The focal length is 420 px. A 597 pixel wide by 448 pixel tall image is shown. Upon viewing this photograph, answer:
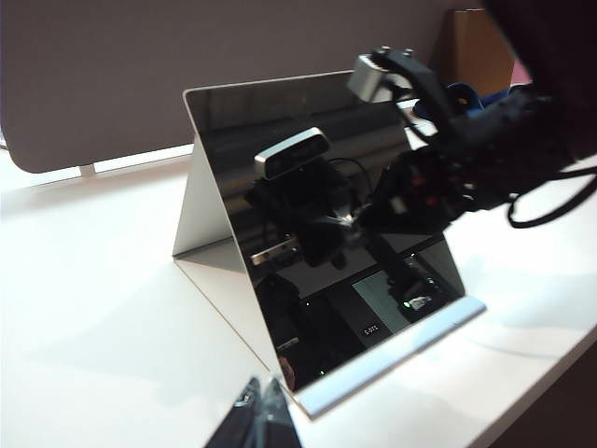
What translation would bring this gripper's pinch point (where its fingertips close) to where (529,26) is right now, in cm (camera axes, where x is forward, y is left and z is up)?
(11.3, -11.8, 13.5)

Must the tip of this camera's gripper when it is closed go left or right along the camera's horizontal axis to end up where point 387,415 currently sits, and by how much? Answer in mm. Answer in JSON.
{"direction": "right", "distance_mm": 62}

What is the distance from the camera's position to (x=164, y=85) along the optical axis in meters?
0.687

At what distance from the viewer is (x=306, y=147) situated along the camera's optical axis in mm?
317

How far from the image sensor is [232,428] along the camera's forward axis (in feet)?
0.264

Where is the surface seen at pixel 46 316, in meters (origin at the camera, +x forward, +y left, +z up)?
(0.371, 0.227, -0.080)

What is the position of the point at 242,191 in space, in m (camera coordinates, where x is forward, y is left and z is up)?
(0.303, 0.045, 0.024)

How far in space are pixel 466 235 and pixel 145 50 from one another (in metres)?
0.537

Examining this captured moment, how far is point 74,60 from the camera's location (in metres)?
0.604

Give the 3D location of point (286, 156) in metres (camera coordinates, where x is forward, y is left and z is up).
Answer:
(0.310, 0.014, 0.050)

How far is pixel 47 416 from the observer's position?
0.279 m

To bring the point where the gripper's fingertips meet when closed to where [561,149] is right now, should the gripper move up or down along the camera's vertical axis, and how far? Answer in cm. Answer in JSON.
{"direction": "up", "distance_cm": 7.9}

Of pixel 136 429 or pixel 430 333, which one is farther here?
pixel 430 333

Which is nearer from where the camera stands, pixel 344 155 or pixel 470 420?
pixel 470 420

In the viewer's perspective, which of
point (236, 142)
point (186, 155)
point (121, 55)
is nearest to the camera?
point (236, 142)

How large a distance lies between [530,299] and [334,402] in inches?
8.41

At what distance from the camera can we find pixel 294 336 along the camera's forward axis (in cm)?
30.4

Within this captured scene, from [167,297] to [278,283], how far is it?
139 mm

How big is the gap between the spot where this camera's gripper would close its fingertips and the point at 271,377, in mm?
223

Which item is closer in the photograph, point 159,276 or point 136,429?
point 136,429

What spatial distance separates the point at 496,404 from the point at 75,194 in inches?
23.19

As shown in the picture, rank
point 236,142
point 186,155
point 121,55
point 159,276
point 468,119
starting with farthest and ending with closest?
point 186,155 > point 121,55 > point 159,276 > point 236,142 > point 468,119

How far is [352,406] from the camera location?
283 mm

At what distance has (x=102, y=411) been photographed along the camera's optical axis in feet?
0.929

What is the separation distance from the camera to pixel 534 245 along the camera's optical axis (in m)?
0.467

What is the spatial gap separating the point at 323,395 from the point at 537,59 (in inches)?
9.32

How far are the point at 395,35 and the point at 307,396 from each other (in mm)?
818
